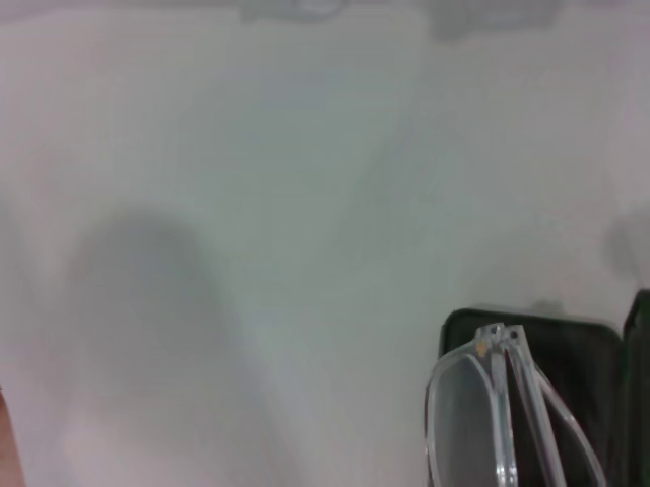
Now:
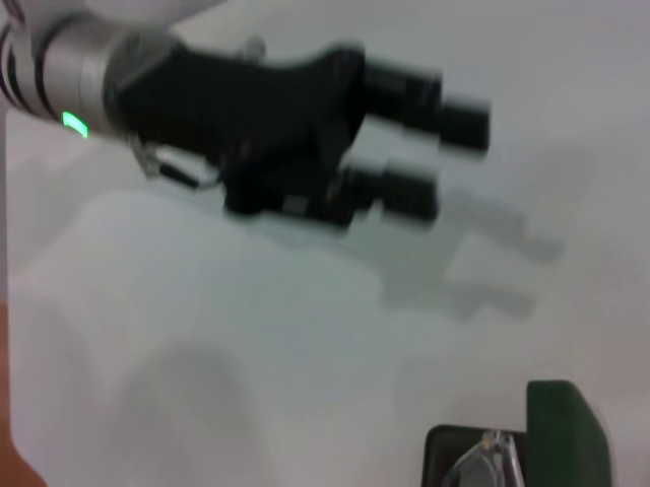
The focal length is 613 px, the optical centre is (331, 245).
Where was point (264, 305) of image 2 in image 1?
[232, 171]
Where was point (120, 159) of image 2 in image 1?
out of view
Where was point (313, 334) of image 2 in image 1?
[295, 206]
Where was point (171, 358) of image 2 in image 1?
[126, 241]
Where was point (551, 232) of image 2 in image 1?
[594, 58]
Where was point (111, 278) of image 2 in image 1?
[39, 139]
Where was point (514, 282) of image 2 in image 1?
[544, 129]
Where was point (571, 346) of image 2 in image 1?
[614, 212]
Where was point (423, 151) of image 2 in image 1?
out of view
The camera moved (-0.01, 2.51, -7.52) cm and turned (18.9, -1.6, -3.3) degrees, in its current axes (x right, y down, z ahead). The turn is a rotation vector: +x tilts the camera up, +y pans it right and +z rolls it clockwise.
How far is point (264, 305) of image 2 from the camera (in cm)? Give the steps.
In image 1: (232, 171)
Lens distortion: small
Corrected for the turn = (232, 171) rotated by (-18.9, 1.6, 3.3) degrees = (247, 370)
Shift in y = 370 − 305 = 65 px
Pixels from centre = 370 − 245 = 125 px
Depth = (focal length × move down − pixels from centre × move ahead) ÷ shift = (613 × 2.51 − 125 × (-7.52)) ÷ 65 = (1538.63 − (-940)) ÷ 65 = 2478.63 ÷ 65 = 38.1 cm
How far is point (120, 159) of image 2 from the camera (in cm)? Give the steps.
In image 1: out of view, so can't triangulate
Estimated depth ≈ 50.9 cm
